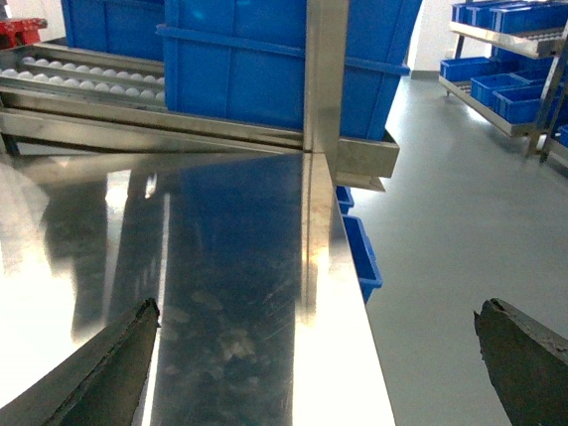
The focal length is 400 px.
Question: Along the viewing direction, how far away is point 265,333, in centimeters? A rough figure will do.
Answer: Its depth is about 36 cm.

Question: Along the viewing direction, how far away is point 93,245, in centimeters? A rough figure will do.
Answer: Its depth is about 48 cm.

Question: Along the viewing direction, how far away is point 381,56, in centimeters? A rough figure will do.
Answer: Its depth is about 75 cm.

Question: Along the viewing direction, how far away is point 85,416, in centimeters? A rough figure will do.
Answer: Its depth is about 7 cm.

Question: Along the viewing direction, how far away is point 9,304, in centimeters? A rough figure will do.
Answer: Its depth is about 38 cm.

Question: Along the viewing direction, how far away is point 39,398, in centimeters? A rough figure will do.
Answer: Its depth is about 7 cm.

